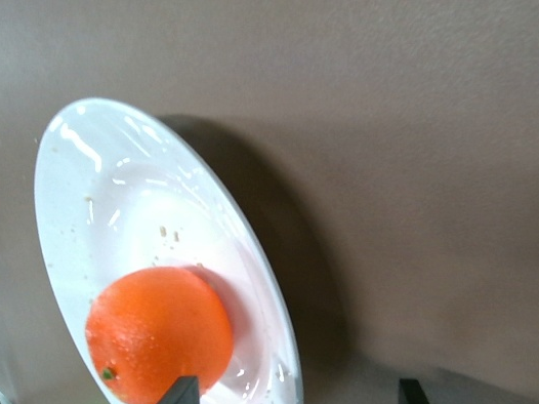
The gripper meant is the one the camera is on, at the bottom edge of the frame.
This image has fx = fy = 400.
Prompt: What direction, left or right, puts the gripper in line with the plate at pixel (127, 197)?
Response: left

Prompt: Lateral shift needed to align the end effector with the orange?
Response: 6.4 cm to the left

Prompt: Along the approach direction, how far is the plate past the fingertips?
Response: approximately 6.8 cm

